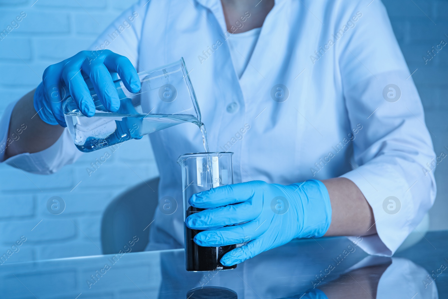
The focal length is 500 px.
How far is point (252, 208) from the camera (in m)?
0.648
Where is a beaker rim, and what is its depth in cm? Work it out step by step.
Position in the image: (202, 155)
Edge pixels: (177, 158), (232, 152)
Size in pixels = sqrt((232 - 177)^2 + (158 - 152)^2) = 55 px
Physical size ≈ 6.6 cm
Distance = focal length * physical size / size in pixels = 500 * 6.6 / 55 = 60.0 cm
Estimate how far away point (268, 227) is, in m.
0.679
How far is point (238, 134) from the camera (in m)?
0.861
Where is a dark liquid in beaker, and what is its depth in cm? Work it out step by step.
Position in the image: (202, 253)
Edge pixels: (186, 211), (216, 269)
Size in pixels = sqrt((216 - 186)^2 + (269 - 211)^2) = 65 px
Physical size ≈ 8.0 cm
Distance = focal length * physical size / size in pixels = 500 * 8.0 / 65 = 61.5 cm
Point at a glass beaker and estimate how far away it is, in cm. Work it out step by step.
Position in the image: (135, 109)
Edge pixels: (70, 133), (191, 88)
Size in pixels = sqrt((191 - 70)^2 + (133 - 88)^2) = 129 px
Physical size ≈ 16.2 cm
Distance = focal length * physical size / size in pixels = 500 * 16.2 / 129 = 62.8 cm
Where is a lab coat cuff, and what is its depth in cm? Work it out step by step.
Position in the image: (376, 197)
Edge pixels: (376, 162), (391, 255)
Size in pixels = sqrt((391 - 376)^2 + (255 - 162)^2) = 94 px
Physical size ≈ 14.0 cm
Distance = focal length * physical size / size in pixels = 500 * 14.0 / 94 = 74.5 cm
